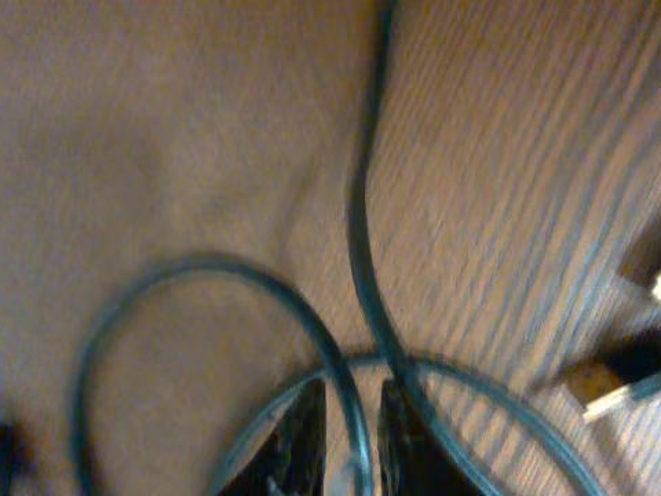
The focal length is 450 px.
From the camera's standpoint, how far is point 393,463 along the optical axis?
0.07 meters

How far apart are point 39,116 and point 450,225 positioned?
16.5 cm

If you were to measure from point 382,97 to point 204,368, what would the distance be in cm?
11.1

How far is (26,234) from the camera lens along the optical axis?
0.18 metres

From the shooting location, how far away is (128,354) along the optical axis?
0.17 meters

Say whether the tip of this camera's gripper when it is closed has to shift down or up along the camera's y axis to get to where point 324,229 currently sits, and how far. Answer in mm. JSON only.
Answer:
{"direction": "up", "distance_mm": 41}

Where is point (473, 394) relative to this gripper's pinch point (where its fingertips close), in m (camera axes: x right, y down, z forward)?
(0.039, 0.011, 0.042)

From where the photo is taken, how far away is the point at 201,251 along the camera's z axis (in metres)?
0.16

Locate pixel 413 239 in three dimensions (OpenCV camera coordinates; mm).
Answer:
(27, -3, 144)

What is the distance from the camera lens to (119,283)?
0.17 meters

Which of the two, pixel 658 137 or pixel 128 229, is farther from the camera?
pixel 128 229

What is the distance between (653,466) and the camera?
0.12 m

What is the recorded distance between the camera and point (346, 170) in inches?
5.91

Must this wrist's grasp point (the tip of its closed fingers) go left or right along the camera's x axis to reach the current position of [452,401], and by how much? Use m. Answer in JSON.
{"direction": "right", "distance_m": 0.033}

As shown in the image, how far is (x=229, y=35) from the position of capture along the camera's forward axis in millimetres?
164

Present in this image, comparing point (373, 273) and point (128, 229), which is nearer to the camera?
point (373, 273)

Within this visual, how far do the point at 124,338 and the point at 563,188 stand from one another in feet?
0.52

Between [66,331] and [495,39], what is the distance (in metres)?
0.18

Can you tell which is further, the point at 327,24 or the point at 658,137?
the point at 327,24

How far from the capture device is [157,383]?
0.16 meters

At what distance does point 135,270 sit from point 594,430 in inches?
6.34

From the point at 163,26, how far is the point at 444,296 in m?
0.14

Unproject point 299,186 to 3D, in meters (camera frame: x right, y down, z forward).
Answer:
(-0.010, -0.021, 0.154)

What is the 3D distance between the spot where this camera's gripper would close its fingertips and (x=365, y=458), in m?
0.06

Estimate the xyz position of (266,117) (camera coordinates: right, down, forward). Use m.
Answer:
(-0.022, -0.046, 0.158)
